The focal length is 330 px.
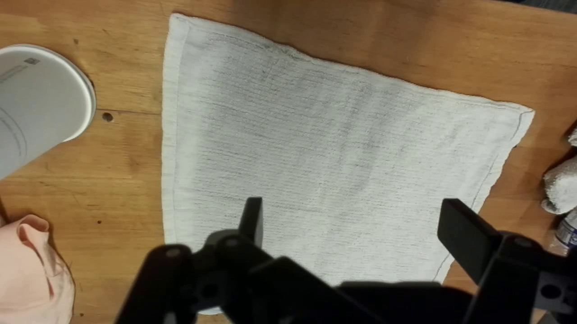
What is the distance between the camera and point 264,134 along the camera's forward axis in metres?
0.347

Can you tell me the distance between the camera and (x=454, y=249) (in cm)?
14.7

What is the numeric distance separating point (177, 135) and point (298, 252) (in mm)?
217

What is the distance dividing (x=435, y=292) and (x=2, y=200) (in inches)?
17.35

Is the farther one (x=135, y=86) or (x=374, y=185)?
(x=374, y=185)

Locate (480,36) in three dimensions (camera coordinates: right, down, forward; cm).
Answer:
(18.2, -12.4, 31.8)

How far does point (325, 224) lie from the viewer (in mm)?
418

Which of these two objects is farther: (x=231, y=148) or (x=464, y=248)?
(x=231, y=148)

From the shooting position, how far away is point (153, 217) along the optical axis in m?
0.389

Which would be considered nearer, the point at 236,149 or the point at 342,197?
the point at 236,149

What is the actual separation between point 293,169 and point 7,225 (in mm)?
312

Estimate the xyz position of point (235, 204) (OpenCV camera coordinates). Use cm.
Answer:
(-6.5, 4.8, 39.0)

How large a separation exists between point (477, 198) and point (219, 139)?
330 millimetres

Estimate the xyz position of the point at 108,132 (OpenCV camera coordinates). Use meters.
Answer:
(-0.183, -0.032, 0.331)

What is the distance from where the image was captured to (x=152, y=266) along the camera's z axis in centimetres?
10.1

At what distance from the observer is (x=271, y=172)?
0.372 meters

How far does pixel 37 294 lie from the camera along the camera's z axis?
38.9 centimetres

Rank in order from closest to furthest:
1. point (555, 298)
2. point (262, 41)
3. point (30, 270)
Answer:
point (555, 298) → point (262, 41) → point (30, 270)

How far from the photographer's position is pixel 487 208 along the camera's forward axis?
0.438 meters

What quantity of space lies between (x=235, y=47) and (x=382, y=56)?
0.140 m

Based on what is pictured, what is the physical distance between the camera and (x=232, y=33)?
293 mm

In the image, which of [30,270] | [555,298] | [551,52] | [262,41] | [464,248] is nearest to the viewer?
[555,298]

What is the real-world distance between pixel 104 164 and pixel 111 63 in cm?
11.1
